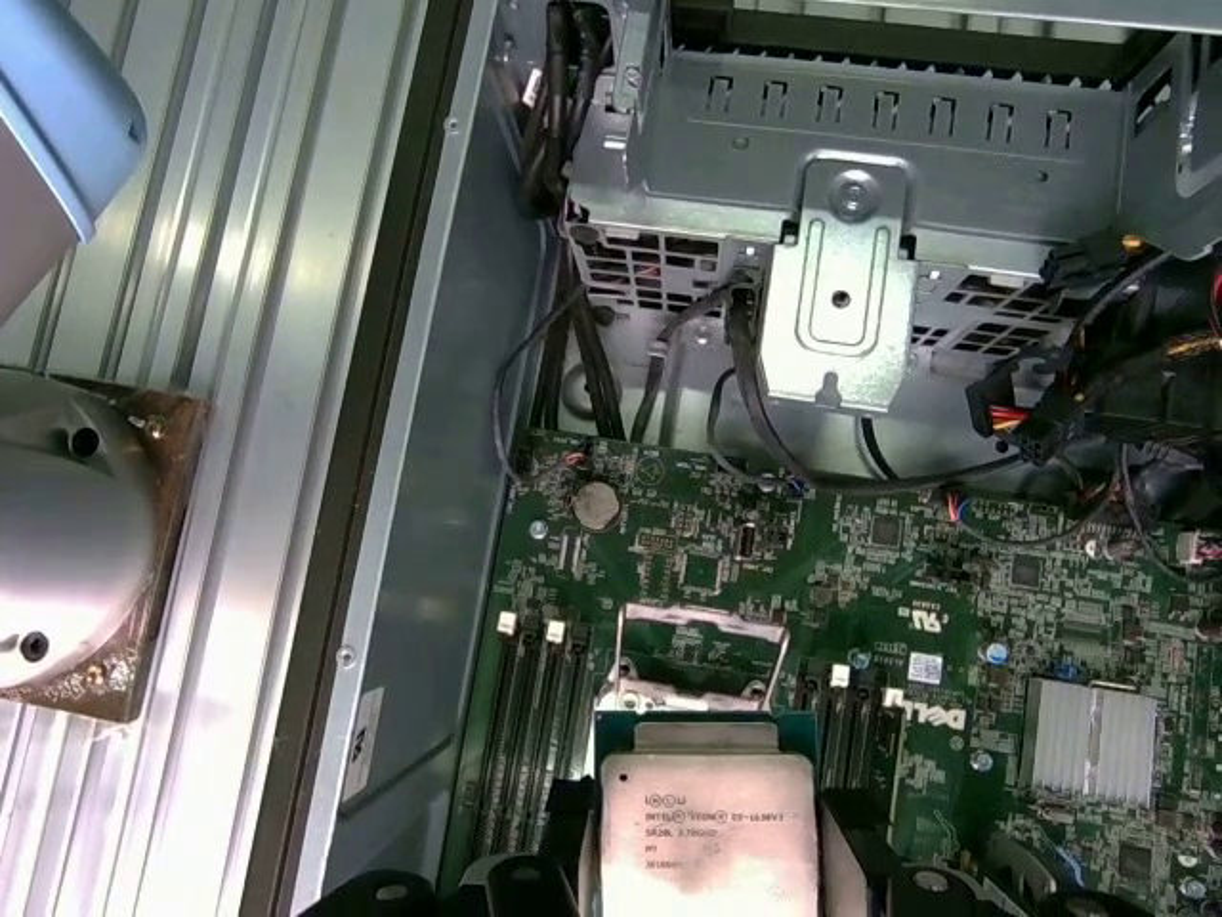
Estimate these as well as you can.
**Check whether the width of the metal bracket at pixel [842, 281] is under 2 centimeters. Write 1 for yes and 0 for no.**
0

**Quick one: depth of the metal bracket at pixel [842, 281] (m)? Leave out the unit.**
0.249

